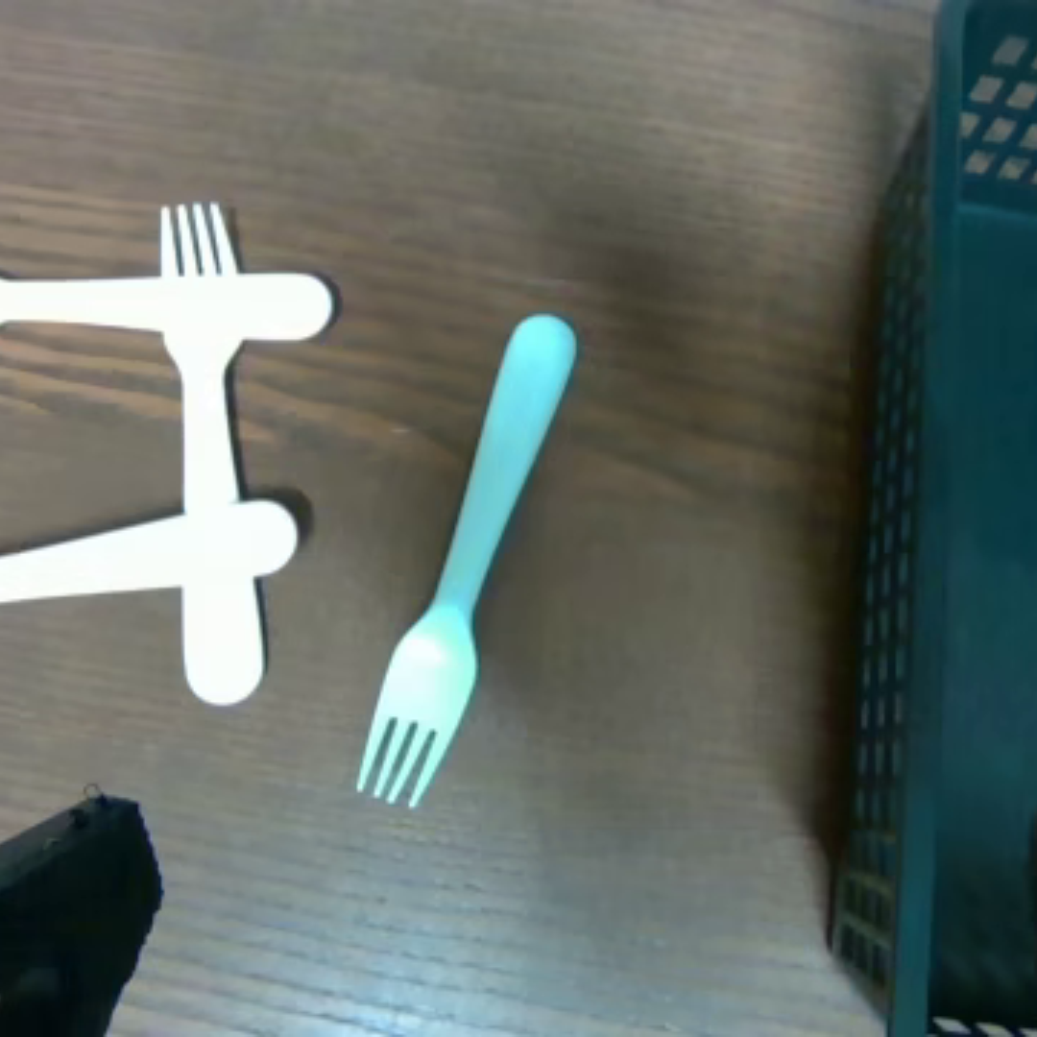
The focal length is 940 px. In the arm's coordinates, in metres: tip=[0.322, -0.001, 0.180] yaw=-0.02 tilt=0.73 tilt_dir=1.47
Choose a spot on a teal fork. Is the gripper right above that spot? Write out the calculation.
Teal fork: at (430, 681)
Going straight down, the gripper lands at: (527, 807)
Offset right in the picture ≈ -0.030 m
Offset up in the picture ≈ 0.035 m
Picture right, in the arm's axes = (cos(yaw), sin(yaw)) = (cos(-0.02), sin(-0.02)) = (1.000, -0.020)
Picture up, in the arm's axes = (-sin(yaw), cos(yaw)) = (0.020, 1.000)
Move = offset right × picture right + offset up × picture up = -0.030 × (1.000, -0.020) + 0.035 × (0.020, 1.000) = (-0.029, 0.036) m
Goal = tip + move = (0.322, -0.001) + (-0.029, 0.036) = (0.293, 0.035) m
Distance to move = √((-0.029)² + 0.036²) = 0.046 m
Lined up (within 0.02 m)? 0.046 ≥ 0.02, so no
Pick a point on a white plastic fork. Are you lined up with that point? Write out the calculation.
White plastic fork: at (223, 632)
Going straight down, the gripper lands at: (527, 807)
Offset right in the picture ≈ -0.092 m
Offset up in the picture ≈ 0.048 m
Picture right, in the arm's axes = (cos(yaw), sin(yaw)) = (cos(-0.02), sin(-0.02)) = (1.000, -0.020)
Picture up, in the arm's axes = (-sin(yaw), cos(yaw)) = (0.020, 1.000)
Move = offset right × picture right + offset up × picture up = -0.092 × (1.000, -0.020) + 0.048 × (0.020, 1.000) = (-0.091, 0.050) m
Goal = tip + move = (0.322, -0.001) + (-0.091, 0.050) = (0.231, 0.049) m
Distance to move = √((-0.091)² + 0.050²) = 0.104 m
Lined up (within 0.02 m)? 0.104 ≥ 0.02, so no
